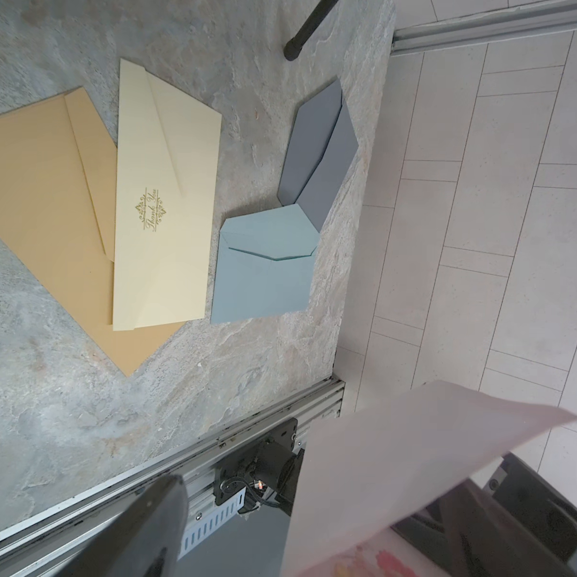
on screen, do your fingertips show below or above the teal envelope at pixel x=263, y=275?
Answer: below
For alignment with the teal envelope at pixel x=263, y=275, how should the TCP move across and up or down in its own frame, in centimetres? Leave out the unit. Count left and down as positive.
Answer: [+7.7, +9.2]
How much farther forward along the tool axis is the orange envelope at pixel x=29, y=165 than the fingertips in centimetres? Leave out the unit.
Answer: 19.1
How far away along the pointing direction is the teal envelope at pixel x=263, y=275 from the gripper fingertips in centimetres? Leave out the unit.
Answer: 37.9
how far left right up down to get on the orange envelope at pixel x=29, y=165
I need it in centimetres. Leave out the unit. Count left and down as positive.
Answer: [+20.9, -6.7]
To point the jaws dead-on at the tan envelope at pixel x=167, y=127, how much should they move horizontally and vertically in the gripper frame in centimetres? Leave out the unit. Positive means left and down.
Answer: [+14.3, -9.0]
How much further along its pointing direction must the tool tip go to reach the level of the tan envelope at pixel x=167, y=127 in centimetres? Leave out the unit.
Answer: 28.7
